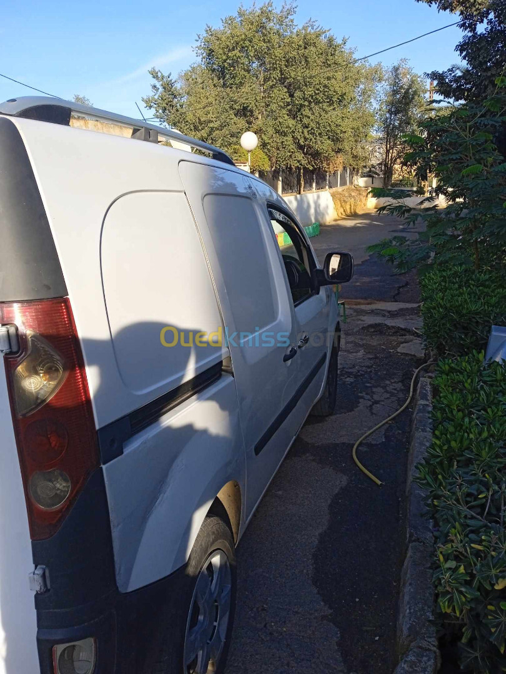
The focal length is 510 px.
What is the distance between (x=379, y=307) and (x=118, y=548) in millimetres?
8385

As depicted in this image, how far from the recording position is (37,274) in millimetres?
1295

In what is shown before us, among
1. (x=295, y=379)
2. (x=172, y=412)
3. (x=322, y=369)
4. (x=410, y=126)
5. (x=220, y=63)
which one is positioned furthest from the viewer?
(x=410, y=126)

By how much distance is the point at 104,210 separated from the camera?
1.52 m

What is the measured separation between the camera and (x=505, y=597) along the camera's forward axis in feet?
5.95

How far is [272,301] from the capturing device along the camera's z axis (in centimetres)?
291

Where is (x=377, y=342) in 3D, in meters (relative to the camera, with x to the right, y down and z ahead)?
(1.74, 0.07, 7.19)

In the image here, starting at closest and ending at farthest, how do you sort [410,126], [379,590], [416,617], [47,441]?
[47,441] → [416,617] → [379,590] → [410,126]

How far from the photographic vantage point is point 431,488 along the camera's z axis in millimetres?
2225

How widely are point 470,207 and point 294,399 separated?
3718mm

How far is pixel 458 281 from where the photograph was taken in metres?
5.36

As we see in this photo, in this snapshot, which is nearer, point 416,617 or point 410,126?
point 416,617

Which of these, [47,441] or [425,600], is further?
[425,600]

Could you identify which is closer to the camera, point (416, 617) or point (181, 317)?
point (181, 317)

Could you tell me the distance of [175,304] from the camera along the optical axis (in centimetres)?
181

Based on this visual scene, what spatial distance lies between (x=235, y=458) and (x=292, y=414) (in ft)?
3.74

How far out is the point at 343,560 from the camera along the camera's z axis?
117 inches

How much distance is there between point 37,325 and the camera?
1.29m

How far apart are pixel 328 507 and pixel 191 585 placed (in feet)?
6.26

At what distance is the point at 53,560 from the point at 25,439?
320 mm

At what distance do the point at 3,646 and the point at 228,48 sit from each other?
28142 mm

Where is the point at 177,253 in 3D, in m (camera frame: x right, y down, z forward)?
(-0.27, -0.30, 1.86)

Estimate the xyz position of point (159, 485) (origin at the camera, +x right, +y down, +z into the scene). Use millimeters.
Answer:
(-292, 464, 1608)
